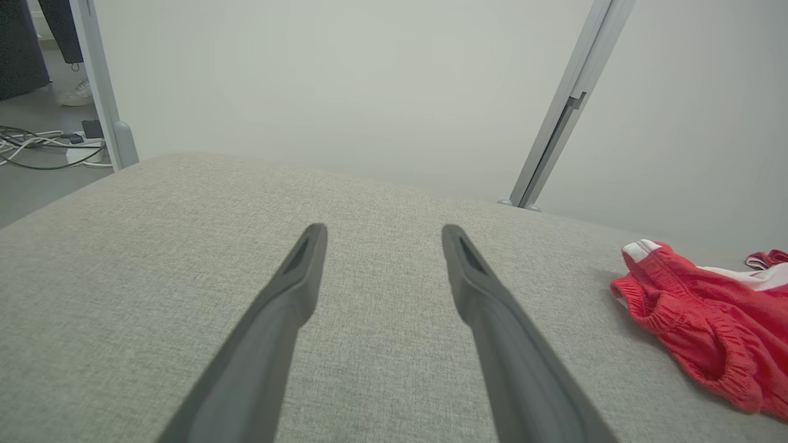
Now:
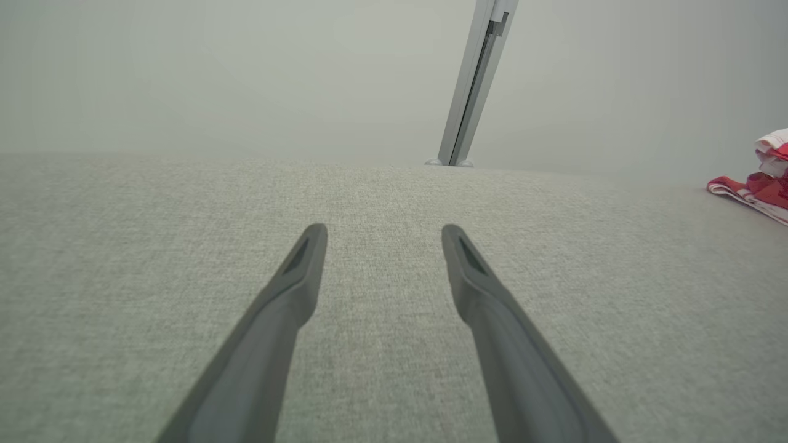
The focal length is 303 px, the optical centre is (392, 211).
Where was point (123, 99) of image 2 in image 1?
[289, 126]
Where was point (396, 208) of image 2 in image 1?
[479, 228]
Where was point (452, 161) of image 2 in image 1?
[521, 203]
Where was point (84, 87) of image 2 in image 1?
[267, 114]
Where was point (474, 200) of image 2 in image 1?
[531, 232]
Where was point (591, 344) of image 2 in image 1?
[581, 314]
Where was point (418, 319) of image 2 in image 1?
hidden
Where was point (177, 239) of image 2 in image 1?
[368, 222]
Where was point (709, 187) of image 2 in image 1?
[747, 259]
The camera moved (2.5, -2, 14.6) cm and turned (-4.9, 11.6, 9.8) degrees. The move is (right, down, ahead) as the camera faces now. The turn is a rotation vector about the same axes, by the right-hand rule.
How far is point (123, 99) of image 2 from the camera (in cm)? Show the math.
Same point in image 1: (289, 126)
Lens distortion: too large to triangulate
Depth ≈ 46.1 cm
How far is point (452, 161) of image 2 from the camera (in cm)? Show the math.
Same point in image 1: (521, 203)
Lens distortion: small
Without the rotation = (521, 203) rotated by (4.9, -11.6, -9.8) degrees = (449, 163)
Parallax in x = 449 - 452 = -3 px, too small to triangulate
Depth ≈ 61.8 cm
